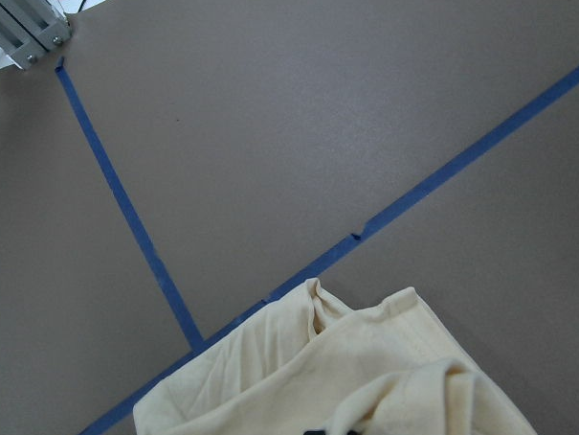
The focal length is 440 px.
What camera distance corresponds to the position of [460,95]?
31.6cm

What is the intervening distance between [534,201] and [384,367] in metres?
0.14

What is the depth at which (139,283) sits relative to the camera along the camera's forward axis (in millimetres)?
328

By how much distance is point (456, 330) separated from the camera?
25.3 centimetres

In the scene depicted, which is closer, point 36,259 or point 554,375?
point 554,375

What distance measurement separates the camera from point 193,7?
0.45 metres

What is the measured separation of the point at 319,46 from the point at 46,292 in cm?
29.8

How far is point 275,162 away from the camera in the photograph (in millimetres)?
338

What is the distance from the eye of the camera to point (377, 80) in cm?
34.3

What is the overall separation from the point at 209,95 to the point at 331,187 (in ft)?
0.49

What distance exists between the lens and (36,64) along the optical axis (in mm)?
474

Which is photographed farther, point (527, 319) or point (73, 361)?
point (73, 361)

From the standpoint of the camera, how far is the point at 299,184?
1.062 feet

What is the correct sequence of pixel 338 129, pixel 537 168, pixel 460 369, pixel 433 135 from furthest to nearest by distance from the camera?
pixel 338 129 → pixel 433 135 → pixel 537 168 → pixel 460 369

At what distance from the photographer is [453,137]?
304 mm

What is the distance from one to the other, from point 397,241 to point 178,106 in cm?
23.0

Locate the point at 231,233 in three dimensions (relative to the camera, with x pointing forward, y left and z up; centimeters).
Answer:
(32.3, 4.3, -1.2)

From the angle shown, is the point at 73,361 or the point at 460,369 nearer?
the point at 460,369

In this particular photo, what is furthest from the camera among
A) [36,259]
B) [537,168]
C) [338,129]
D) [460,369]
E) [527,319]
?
[36,259]

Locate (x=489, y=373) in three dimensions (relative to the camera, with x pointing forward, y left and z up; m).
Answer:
(0.240, -0.109, -0.085)

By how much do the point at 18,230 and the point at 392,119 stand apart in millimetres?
328

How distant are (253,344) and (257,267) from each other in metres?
0.06

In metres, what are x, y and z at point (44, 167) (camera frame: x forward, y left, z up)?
(0.411, 0.226, 0.046)
